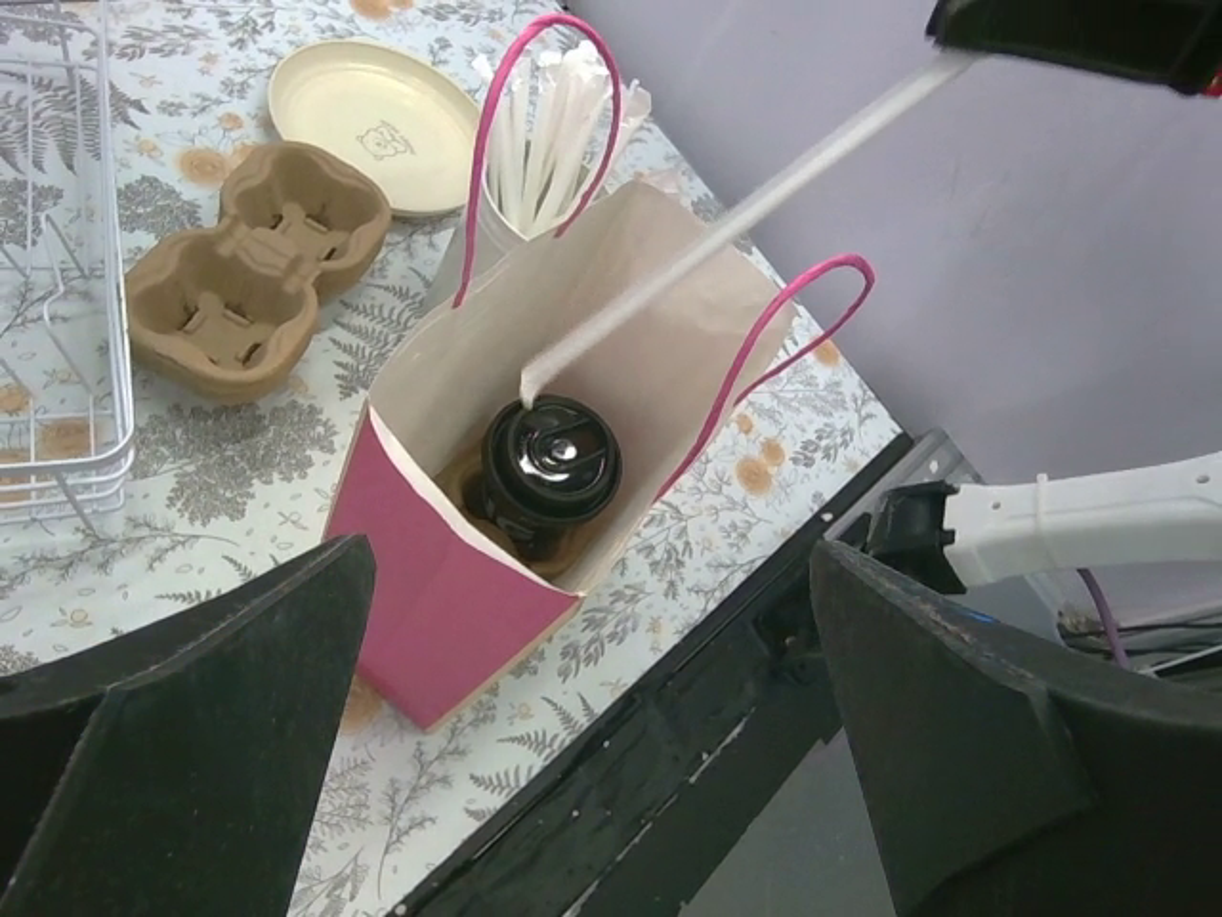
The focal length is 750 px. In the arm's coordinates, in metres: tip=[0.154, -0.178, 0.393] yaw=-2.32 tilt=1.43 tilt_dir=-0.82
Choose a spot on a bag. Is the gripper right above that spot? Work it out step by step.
Bag: at (461, 612)
Spot straight below the gripper: (305, 782)
Error right in the picture ≈ 0.025 m
Error up in the picture ≈ 0.047 m
Picture right, in the arm's axes = (cos(yaw), sin(yaw)) = (cos(-2.32), sin(-2.32)) = (-0.681, -0.732)
Picture up, in the arm's axes = (-sin(yaw), cos(yaw)) = (0.732, -0.681)
Move = error right * picture right + error up * picture up = 0.025 * (-0.681, -0.732) + 0.047 * (0.732, -0.681) = (0.017, -0.050) m
Goal = tip + move = (0.154, -0.178) + (0.017, -0.050) = (0.171, -0.228) m
Distance to move = sqrt(0.017^2 + (-0.050)^2) = 0.053 m
Lined up (within 0.02 m)? 0.053 >= 0.02, so no
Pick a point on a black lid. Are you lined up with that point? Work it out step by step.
Black lid: at (548, 453)
Spot straight below the gripper: (305, 782)
Error right in the picture ≈ 0.089 m
Error up in the picture ≈ 0.180 m
Picture right, in the arm's axes = (cos(yaw), sin(yaw)) = (cos(-2.32), sin(-2.32)) = (-0.681, -0.732)
Picture up, in the arm's axes = (-sin(yaw), cos(yaw)) = (0.732, -0.681)
Move = error right * picture right + error up * picture up = 0.089 * (-0.681, -0.732) + 0.180 * (0.732, -0.681) = (0.071, -0.188) m
Goal = tip + move = (0.154, -0.178) + (0.071, -0.188) = (0.225, -0.366) m
Distance to move = sqrt(0.071^2 + (-0.188)^2) = 0.201 m
Lined up (within 0.02 m)? 0.201 >= 0.02, so no
